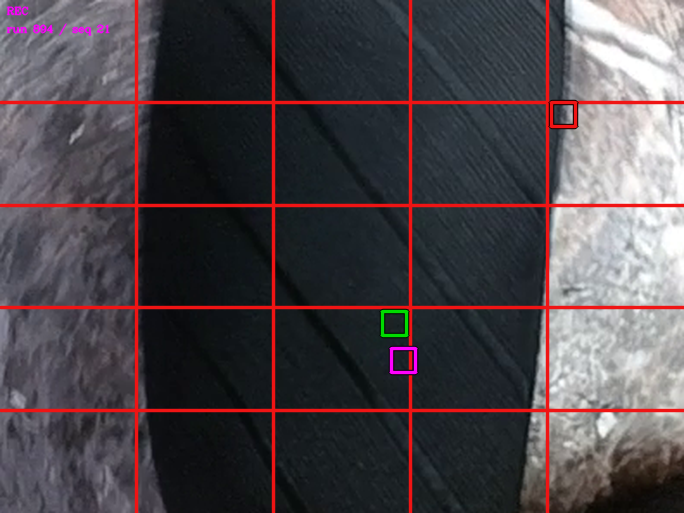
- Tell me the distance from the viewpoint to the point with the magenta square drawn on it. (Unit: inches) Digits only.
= 3.5
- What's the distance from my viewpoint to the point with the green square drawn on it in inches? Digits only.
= 3.5
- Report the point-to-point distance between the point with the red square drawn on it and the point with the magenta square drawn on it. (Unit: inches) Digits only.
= 1.8
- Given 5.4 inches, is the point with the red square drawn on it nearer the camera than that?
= yes
